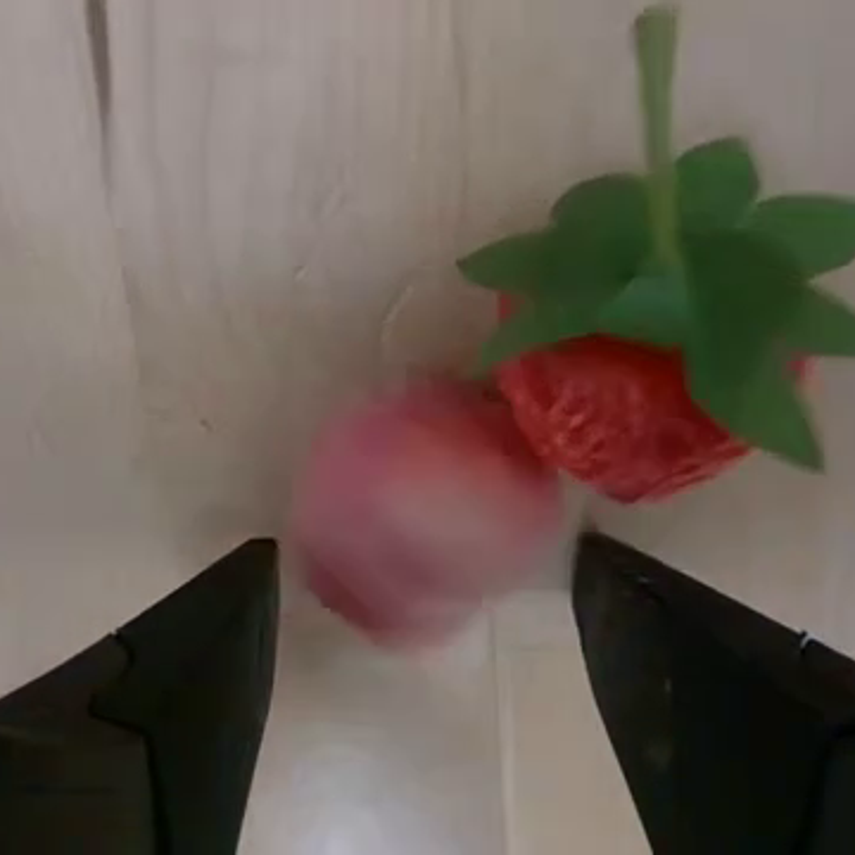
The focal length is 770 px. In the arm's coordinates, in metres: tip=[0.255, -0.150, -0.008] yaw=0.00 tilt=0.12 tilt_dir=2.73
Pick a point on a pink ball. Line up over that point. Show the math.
Pink ball: at (419, 514)
Going straight down, the gripper lands at: (408, 569)
Error right in the image ≈ 0.001 m
Error up in the image ≈ 0.015 m
Image right, in the arm's axes = (cos(yaw), sin(yaw)) = (cos(0.00), sin(0.00)) = (1.000, 0.000)
Image up, in the arm's axes = (-sin(yaw), cos(yaw)) = (0.000, 1.000)
Move = error right × image right + error up × image up = 0.001 × (1.000, 0.000) + 0.015 × (0.000, 1.000) = (0.001, 0.015) m
Goal = tip + move = (0.255, -0.150) + (0.001, 0.015) = (0.256, -0.135) m
Length of the move = √(0.001² + 0.015²) = 0.015 m
Lined up already (within 0.02 m)? 0.015 < 0.02, so yes
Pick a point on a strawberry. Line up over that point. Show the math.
Strawberry: at (632, 378)
Going straight down, the gripper lands at: (408, 569)
Error right in the image ≈ 0.022 m
Error up in the image ≈ 0.034 m
Image right, in the arm's axes = (cos(yaw), sin(yaw)) = (cos(0.00), sin(0.00)) = (1.000, 0.000)
Image up, in the arm's axes = (-sin(yaw), cos(yaw)) = (0.000, 1.000)
Move = error right × image right + error up × image up = 0.022 × (1.000, 0.000) + 0.034 × (0.000, 1.000) = (0.022, 0.034) m
Goal = tip + move = (0.255, -0.150) + (0.022, 0.034) = (0.277, -0.116) m
Length of the move = √(0.022² + 0.034²) = 0.040 m
Lined up already (within 0.02 m)? 0.040 ≥ 0.02, so no
